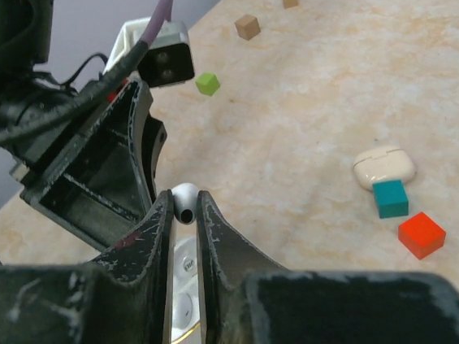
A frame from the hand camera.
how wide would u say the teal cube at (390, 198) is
Roughly 2.7 centimeters.
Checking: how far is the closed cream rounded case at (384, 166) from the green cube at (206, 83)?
About 29.5 centimeters.
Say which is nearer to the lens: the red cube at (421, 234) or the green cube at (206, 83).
That would be the red cube.
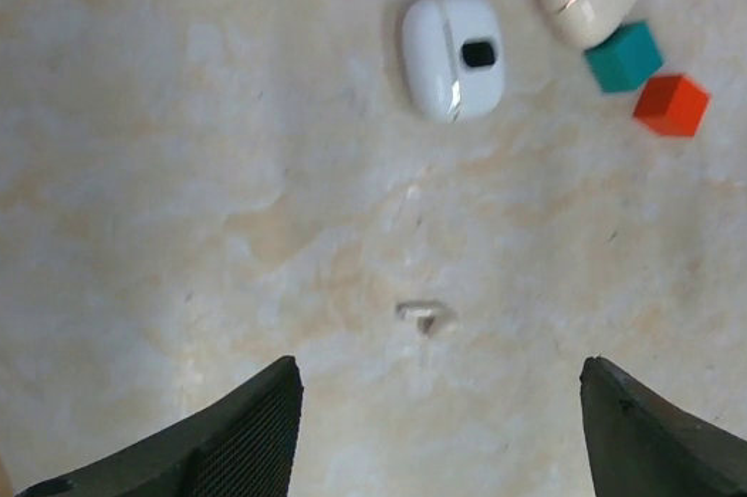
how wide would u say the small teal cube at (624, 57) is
Roughly 3.3 centimeters.
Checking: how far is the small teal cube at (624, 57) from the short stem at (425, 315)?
About 16.0 centimeters.
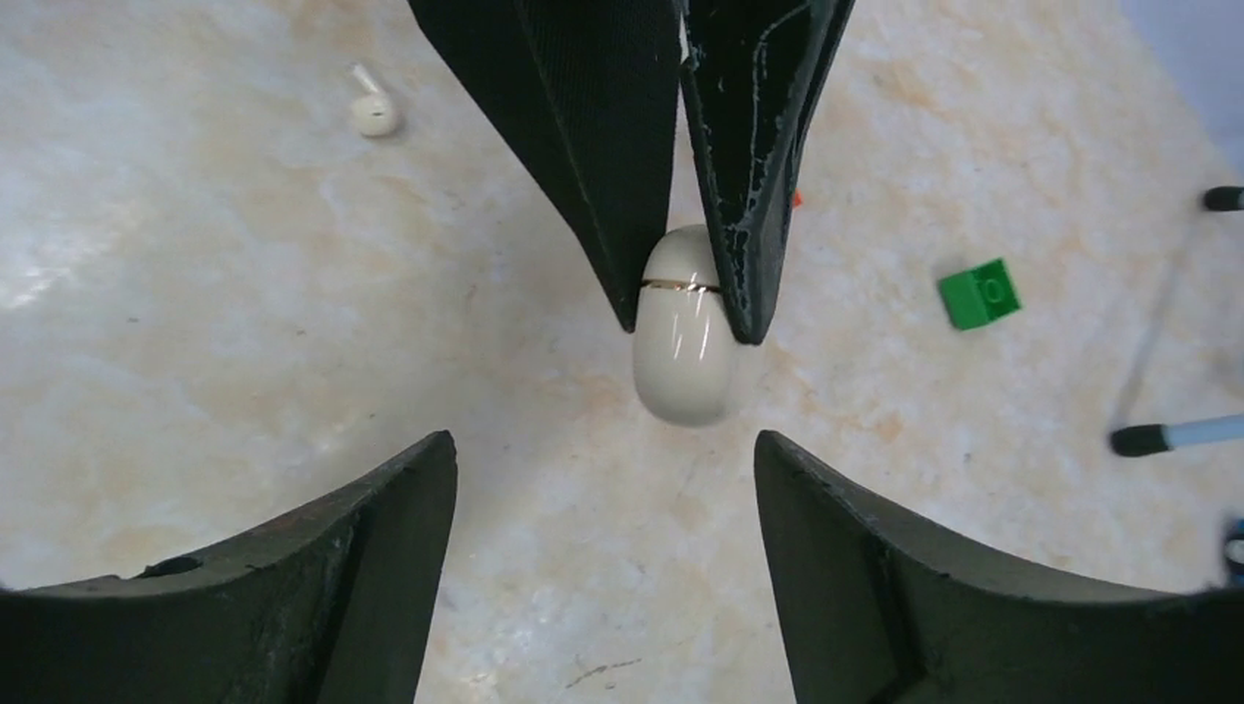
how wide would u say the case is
Roughly 1.9 centimeters.
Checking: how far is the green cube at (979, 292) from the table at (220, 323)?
About 35.7 centimeters.
